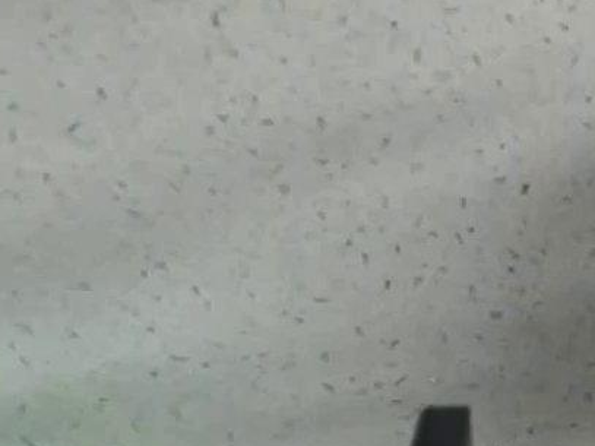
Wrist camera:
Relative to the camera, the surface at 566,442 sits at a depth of 29.7 cm.
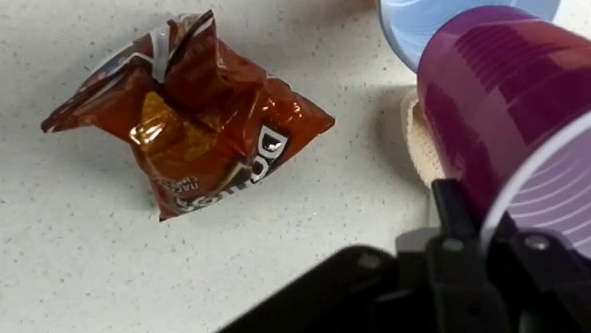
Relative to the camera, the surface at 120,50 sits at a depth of 36.7 cm.
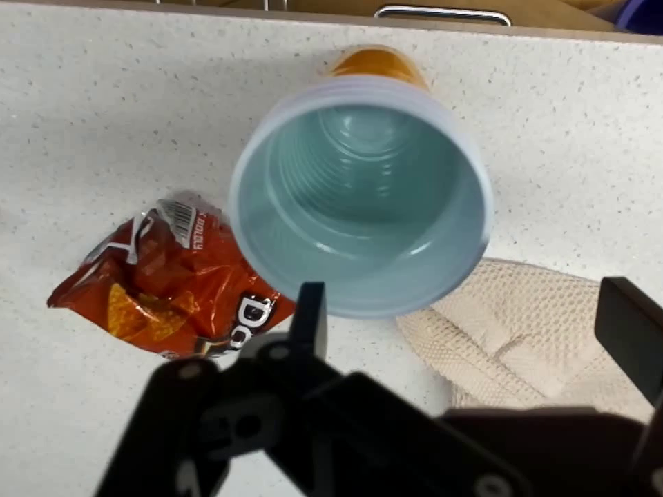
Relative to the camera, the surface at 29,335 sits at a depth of 43.0 cm.
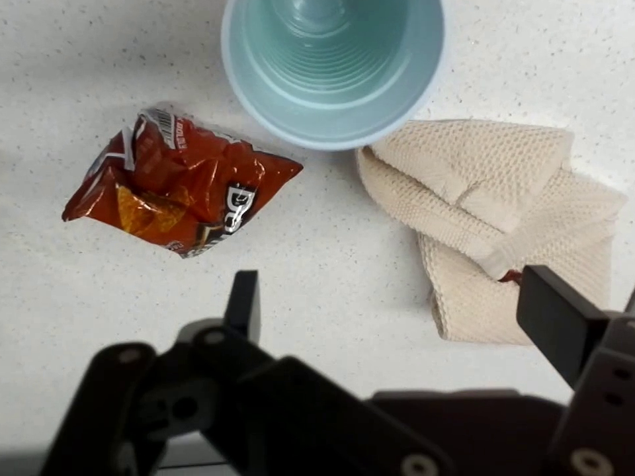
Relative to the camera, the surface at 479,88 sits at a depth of 35.8 cm.
